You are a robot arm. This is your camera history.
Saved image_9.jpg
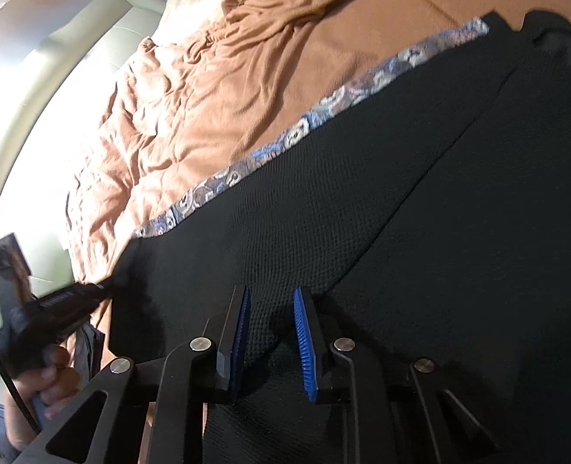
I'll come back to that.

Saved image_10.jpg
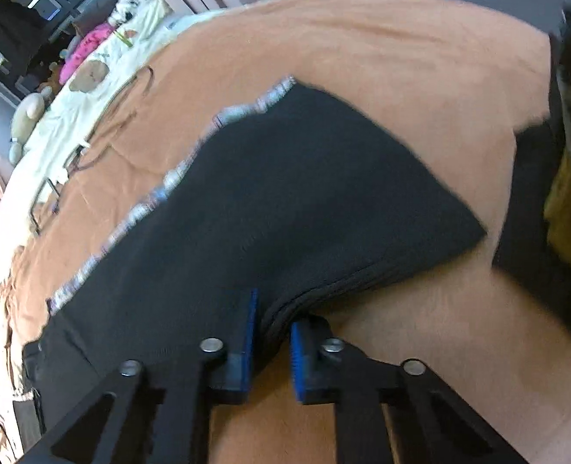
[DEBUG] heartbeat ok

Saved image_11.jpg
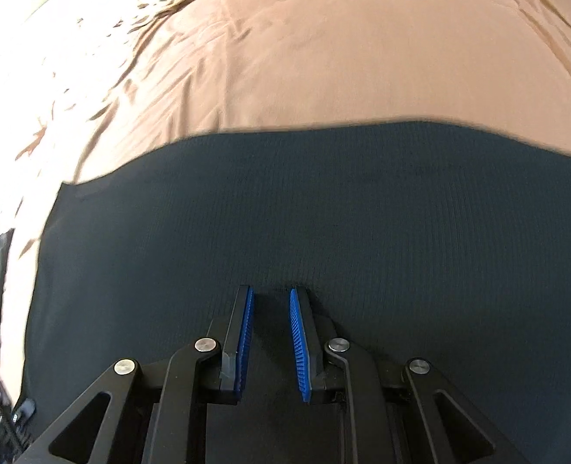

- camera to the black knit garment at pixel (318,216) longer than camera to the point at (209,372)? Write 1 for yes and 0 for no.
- 1
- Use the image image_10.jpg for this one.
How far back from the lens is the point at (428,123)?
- About 6.4 inches
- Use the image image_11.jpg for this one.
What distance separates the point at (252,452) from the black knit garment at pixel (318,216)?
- About 4.8 inches
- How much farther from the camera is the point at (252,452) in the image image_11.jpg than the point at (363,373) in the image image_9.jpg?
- 1.5 inches
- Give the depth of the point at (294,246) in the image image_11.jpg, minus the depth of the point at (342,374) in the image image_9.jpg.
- 2.2 inches
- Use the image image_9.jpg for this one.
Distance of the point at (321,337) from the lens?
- About 3.2 inches
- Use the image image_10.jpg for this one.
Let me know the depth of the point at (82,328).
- About 7.4 inches
